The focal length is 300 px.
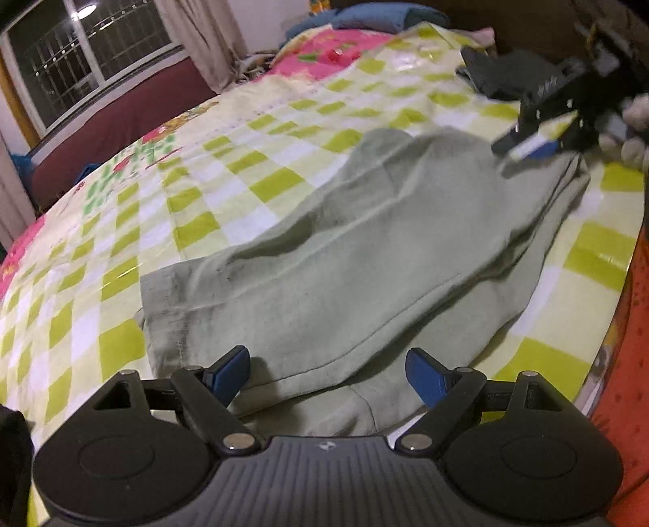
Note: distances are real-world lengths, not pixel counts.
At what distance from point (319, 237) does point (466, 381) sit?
156mm

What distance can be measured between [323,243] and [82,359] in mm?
264

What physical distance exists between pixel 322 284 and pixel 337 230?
52 millimetres

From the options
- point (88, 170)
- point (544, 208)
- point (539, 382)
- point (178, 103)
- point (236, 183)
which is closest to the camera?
point (539, 382)

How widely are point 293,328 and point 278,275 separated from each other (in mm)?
48

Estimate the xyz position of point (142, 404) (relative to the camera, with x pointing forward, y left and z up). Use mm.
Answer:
(69, 53, -36)

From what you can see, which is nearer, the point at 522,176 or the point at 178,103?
the point at 522,176

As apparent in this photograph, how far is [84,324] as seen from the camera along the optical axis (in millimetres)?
251

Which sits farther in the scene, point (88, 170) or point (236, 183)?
point (88, 170)

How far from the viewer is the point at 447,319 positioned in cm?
15.6

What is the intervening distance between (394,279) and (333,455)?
0.431 ft

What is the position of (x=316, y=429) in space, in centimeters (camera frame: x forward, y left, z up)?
(13.0, 0.5, -7.1)

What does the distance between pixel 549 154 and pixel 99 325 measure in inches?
19.36

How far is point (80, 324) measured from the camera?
9.97 inches

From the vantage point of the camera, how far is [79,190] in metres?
0.784

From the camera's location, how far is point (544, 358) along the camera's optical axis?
12.3cm

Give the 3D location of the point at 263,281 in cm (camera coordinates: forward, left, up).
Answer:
(19.9, 4.2, -0.1)

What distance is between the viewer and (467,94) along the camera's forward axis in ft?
1.358

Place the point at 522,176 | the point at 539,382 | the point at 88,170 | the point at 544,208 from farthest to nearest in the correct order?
the point at 88,170 > the point at 522,176 > the point at 544,208 > the point at 539,382

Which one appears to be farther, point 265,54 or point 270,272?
point 265,54

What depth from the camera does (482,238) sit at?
0.182 meters

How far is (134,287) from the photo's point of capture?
0.897 ft

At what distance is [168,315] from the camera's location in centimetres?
17.0
